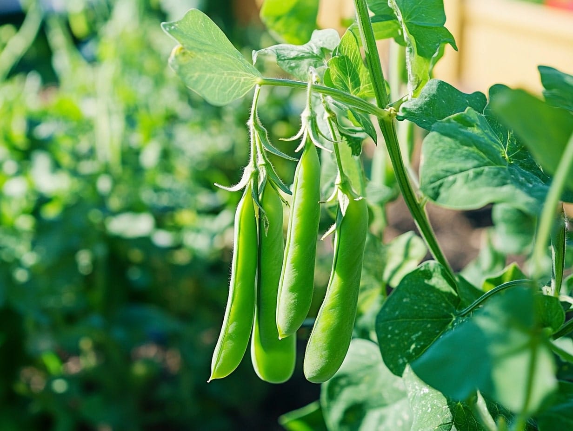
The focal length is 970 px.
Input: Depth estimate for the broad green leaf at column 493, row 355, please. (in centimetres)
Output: 29.4 centimetres
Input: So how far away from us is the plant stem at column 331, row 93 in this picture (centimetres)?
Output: 36.9 centimetres
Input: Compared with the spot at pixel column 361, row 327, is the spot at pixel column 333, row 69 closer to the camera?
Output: yes
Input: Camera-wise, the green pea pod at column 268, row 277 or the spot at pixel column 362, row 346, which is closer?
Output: the green pea pod at column 268, row 277
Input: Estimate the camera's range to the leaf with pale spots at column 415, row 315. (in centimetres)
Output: 42.2 centimetres
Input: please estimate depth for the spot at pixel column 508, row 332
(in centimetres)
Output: 29.6 centimetres
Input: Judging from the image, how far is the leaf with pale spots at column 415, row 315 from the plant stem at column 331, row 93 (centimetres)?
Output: 11.1 centimetres
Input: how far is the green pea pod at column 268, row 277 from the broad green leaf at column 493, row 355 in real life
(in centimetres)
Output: 11.6 centimetres
